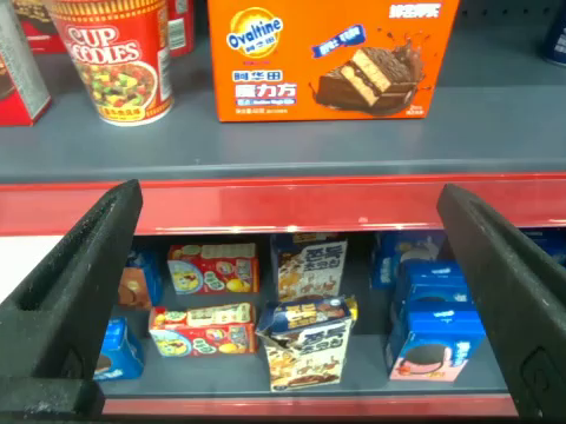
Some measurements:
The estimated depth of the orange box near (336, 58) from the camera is 29.0 centimeters.
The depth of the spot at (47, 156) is 28.4 centimeters.
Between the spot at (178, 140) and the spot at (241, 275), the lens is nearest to the spot at (178, 140).
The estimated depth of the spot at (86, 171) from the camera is 27.1 centimeters.
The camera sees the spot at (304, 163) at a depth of 27.8 centimeters.
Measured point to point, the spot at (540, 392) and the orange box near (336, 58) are 25.8 centimeters apart.
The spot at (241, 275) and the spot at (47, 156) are 37.8 centimeters apart.
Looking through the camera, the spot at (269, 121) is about 31.9 centimeters away.
